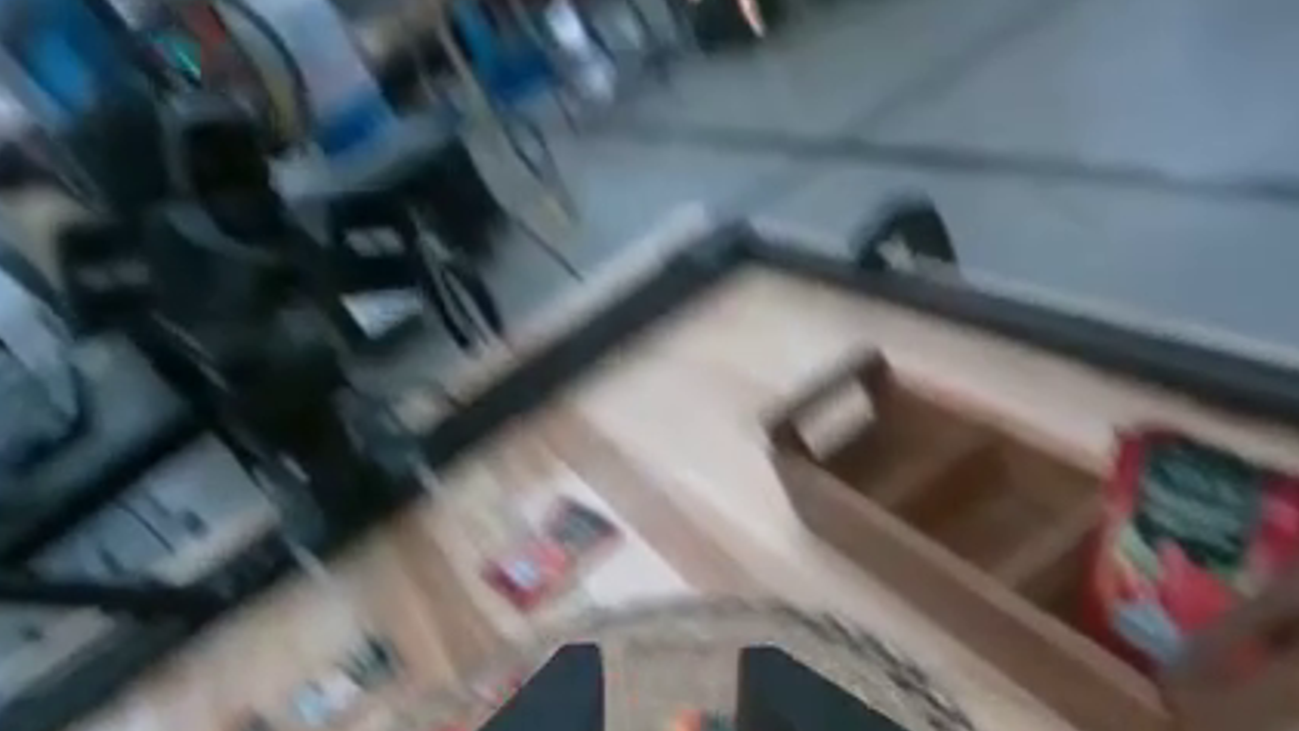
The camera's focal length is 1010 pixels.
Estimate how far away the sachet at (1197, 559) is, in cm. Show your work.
Physical size: about 6.0 cm
Edge pixels: (1098, 537), (1275, 578)
Size in pixels = sqrt((1275 - 1098)^2 + (578 - 537)^2) = 182 px
Distance = focal length * physical size / size in pixels = 1010 * 6.0 / 182 = 33.3 cm
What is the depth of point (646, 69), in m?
5.173
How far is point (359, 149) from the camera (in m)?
1.135
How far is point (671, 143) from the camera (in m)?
4.259
